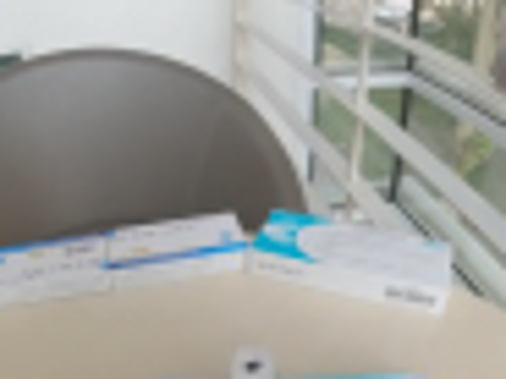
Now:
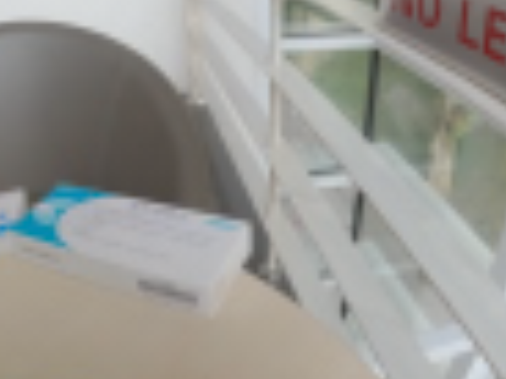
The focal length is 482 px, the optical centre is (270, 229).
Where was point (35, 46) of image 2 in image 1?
[129, 74]
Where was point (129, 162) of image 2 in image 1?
[224, 191]
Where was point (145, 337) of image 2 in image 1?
[401, 331]
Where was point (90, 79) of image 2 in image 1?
[185, 110]
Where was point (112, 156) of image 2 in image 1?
[206, 185]
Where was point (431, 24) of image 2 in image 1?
out of view
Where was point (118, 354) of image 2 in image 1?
[385, 345]
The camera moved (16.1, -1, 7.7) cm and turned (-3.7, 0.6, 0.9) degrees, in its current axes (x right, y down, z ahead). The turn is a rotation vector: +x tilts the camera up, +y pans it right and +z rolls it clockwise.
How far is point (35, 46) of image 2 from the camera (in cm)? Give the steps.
Match in image 1: (129, 74)
Lens distortion: too large to triangulate
Depth by eye ≈ 82.4 cm
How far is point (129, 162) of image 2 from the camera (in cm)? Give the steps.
Match in image 1: (224, 191)
Lens distortion: too large to triangulate
Depth by eye ≈ 86.7 cm
